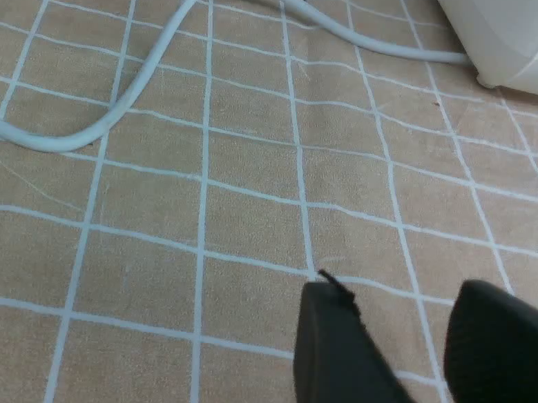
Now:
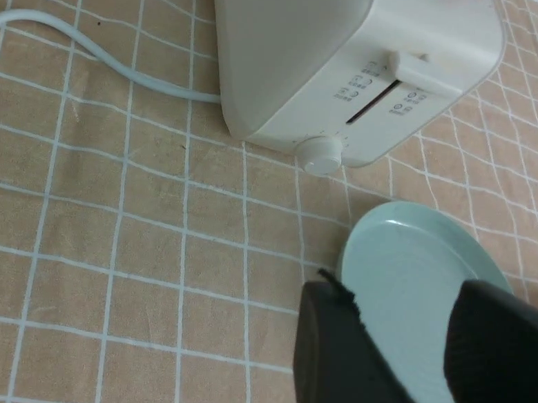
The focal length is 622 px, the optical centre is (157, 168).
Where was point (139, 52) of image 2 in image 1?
[354, 21]
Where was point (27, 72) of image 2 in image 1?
[244, 39]
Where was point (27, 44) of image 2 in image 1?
[238, 17]
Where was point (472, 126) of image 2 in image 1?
out of view
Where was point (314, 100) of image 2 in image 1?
out of view
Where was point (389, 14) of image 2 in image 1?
out of view
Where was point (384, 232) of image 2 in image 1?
out of view
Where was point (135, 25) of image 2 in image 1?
out of view
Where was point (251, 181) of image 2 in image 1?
[533, 132]
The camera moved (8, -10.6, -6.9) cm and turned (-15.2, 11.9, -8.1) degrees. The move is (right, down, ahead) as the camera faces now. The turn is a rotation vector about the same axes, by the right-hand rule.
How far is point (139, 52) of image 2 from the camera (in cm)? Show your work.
In image 1: (354, 21)
Lens distortion: small
Without the rotation = (354, 21) rotated by (15.2, -11.9, 8.1) degrees = (262, -134)
Shift in y = -134 - 52 = -186 px
Pixels from centre = -134 - 168 = -302 px
Depth = (focal length × move down - pixels from centre × move ahead) / shift = (622 × (-10.6) - (-302) × (-6.9)) / (-186) = (-6593.2 - 2083.8) / (-186) = -8677 / (-186) = 46.7 cm
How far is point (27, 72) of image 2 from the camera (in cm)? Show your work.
In image 1: (244, 39)
Lens distortion: small
Without the rotation = (244, 39) rotated by (15.2, -11.9, 8.1) degrees = (147, -139)
Shift in y = -139 - 72 = -211 px
Pixels from centre = -139 - 168 = -307 px
Depth = (focal length × move down - pixels from centre × move ahead) / shift = (622 × (-10.6) - (-307) × (-6.9)) / (-211) = (-6593.2 - 2118.3) / (-211) = -8711.5 / (-211) = 41.3 cm
